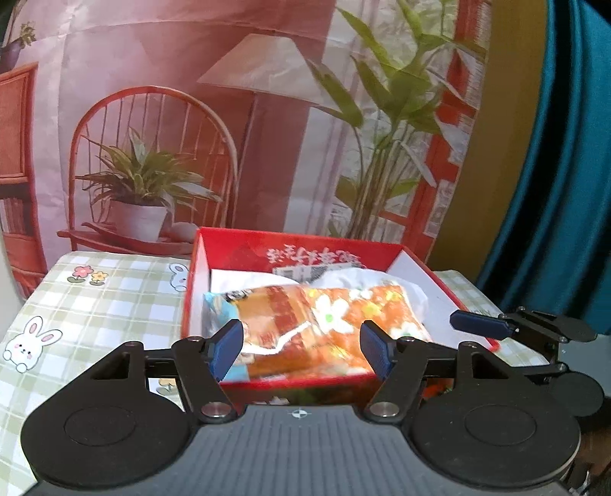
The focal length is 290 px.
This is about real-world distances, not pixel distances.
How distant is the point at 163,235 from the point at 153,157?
0.171 meters

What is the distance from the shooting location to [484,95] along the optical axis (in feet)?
1.649

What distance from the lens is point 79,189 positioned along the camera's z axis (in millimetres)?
485

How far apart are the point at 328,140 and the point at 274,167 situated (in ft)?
0.386

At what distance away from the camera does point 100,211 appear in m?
0.521

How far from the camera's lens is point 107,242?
55.6 centimetres

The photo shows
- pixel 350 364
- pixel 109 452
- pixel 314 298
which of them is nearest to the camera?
pixel 109 452

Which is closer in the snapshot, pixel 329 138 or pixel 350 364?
pixel 350 364

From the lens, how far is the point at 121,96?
41.4 centimetres

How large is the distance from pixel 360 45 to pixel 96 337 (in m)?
0.649

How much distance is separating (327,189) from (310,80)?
0.737 feet

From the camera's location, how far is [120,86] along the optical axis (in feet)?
1.323

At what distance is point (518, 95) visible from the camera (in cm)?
50.5

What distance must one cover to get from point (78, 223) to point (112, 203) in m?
0.121

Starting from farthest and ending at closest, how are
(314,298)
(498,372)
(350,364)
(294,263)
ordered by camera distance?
(294,263) > (314,298) > (350,364) > (498,372)

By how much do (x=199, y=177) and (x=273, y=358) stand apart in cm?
42.8

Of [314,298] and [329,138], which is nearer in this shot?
[314,298]

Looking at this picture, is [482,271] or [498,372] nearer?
[498,372]

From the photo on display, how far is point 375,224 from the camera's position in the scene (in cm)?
62.9

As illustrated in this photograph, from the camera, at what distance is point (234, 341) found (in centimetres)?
12.3

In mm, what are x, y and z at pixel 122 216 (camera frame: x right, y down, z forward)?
(-387, -88, 535)

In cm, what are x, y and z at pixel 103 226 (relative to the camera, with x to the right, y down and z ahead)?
(-44.6, -7.0, 53.7)

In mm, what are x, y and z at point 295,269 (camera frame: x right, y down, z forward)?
(-7, 16, 387)
